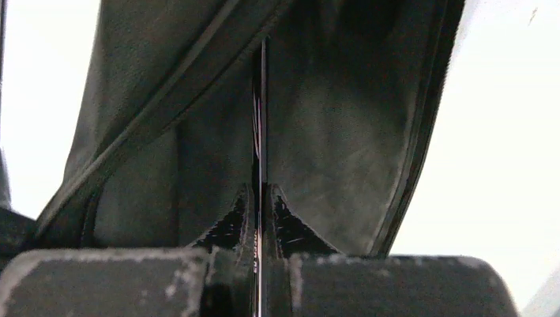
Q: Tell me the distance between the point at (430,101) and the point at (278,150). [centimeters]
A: 10.1 centimetres
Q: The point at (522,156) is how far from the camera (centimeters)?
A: 21.5 centimetres
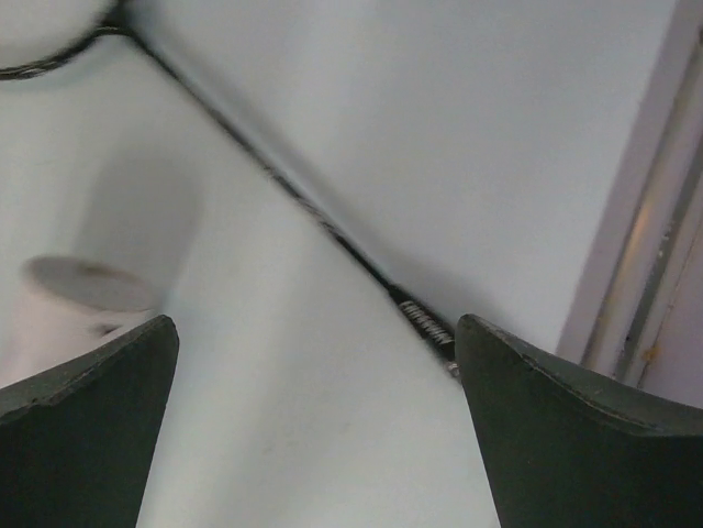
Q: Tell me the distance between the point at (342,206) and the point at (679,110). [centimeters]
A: 19.7 centimetres
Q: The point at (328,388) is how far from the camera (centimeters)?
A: 28.8 centimetres
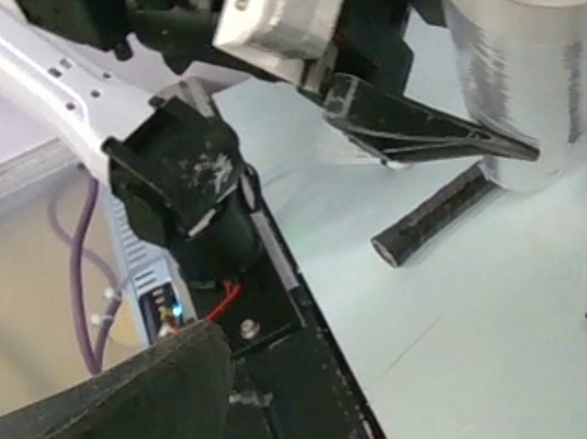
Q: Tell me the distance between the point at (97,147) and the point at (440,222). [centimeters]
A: 25.1 centimetres
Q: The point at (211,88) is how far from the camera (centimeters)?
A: 88.3 centimetres
